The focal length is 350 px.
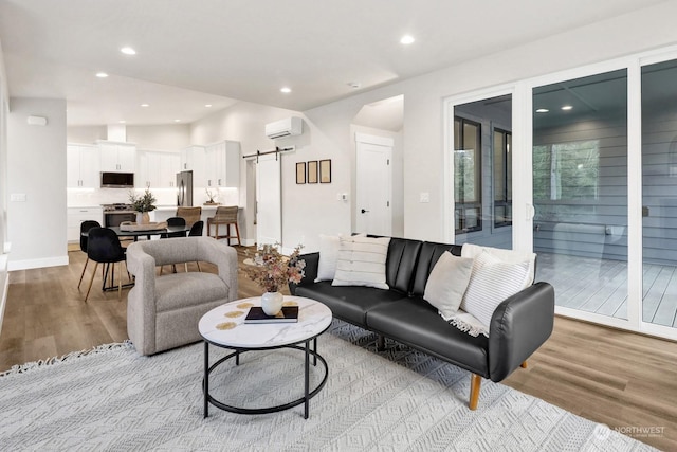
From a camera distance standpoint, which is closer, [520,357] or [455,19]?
[520,357]

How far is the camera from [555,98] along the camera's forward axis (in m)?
3.41

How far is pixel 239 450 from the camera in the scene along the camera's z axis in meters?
1.63

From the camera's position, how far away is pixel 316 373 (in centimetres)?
232

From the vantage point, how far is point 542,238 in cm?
357

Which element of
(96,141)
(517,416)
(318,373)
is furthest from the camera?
(96,141)

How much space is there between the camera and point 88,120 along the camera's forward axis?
320 inches

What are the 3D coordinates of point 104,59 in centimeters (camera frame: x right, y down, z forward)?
(-247, -175, 374)

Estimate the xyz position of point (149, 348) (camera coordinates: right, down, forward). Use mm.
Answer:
(-1347, 875, 2531)

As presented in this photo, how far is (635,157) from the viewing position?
2.97 metres

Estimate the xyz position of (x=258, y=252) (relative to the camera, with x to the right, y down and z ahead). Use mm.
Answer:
(-490, 162, 2176)

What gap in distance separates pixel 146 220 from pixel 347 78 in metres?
3.37

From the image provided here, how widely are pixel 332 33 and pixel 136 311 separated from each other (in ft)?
9.31

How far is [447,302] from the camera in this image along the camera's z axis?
90.3 inches

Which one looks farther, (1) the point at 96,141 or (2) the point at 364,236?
(1) the point at 96,141

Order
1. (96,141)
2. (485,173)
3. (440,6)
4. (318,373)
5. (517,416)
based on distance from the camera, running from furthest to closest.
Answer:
(96,141) > (485,173) > (440,6) > (318,373) > (517,416)

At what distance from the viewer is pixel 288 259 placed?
2.20 metres

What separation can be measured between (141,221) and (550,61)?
5.42 meters

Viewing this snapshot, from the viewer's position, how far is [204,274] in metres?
3.11

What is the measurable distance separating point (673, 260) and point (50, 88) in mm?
7916

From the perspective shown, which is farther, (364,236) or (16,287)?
(16,287)

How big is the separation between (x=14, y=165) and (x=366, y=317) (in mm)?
6298

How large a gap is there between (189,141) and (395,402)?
10.2 m
